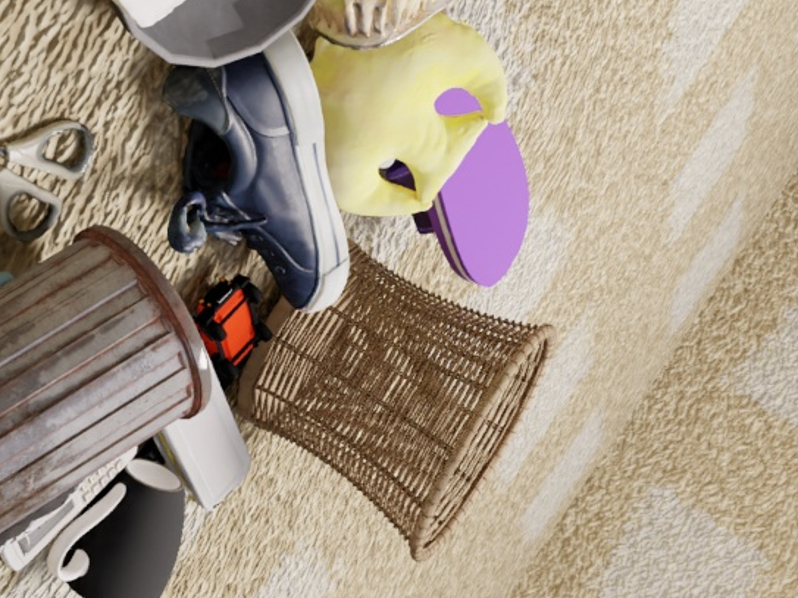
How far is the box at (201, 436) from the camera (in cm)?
107.3
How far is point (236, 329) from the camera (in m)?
1.03
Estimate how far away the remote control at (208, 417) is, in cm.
111.2
